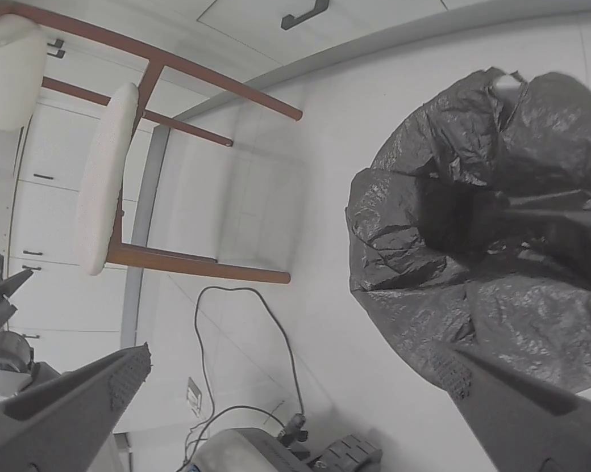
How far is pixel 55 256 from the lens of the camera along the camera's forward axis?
1280 millimetres

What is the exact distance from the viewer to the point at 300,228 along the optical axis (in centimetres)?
67.1

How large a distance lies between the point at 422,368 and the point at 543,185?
158 millimetres

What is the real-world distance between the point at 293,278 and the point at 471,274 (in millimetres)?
496

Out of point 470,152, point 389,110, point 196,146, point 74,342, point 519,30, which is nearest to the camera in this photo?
point 470,152

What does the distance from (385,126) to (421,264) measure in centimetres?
37.9

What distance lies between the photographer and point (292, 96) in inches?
29.19

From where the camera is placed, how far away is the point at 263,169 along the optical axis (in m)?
0.803

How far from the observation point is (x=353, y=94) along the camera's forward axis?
584 millimetres

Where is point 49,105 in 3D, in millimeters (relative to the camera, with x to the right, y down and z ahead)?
(-1237, -624, 1093)

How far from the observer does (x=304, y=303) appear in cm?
64.0

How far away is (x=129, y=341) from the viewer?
166.1 centimetres

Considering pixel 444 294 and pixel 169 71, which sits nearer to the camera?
pixel 444 294

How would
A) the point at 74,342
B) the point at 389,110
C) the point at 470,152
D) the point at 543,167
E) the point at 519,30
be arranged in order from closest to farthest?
the point at 543,167
the point at 470,152
the point at 519,30
the point at 389,110
the point at 74,342

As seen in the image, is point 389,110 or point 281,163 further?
point 281,163

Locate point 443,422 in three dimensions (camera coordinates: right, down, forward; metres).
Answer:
(0.226, 0.291, 0.387)

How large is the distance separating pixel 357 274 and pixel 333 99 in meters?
0.515

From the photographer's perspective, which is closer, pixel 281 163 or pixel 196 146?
pixel 281 163

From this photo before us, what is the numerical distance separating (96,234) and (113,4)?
0.431m

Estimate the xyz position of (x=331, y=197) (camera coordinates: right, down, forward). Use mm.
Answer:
(76, -81, 609)

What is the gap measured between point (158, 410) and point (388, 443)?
1.314 m

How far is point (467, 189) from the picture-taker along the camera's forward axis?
24.2 cm

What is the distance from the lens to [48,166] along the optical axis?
116.7 cm
